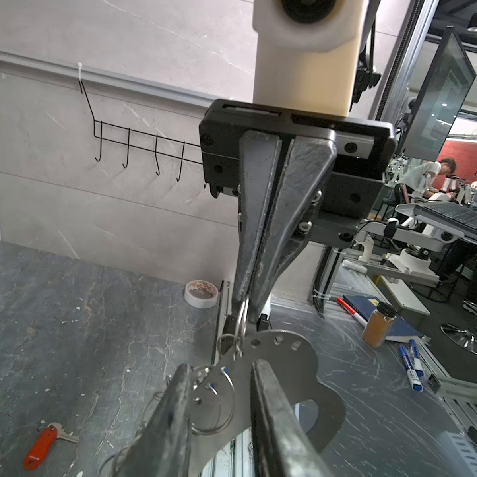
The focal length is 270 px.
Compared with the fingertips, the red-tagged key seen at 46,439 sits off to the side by two hundred forty-three millimetres to the left.
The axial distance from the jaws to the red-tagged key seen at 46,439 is one hundred forty-nine millimetres.
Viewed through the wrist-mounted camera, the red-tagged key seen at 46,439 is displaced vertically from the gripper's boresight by three hundred twenty-nine millimetres down.
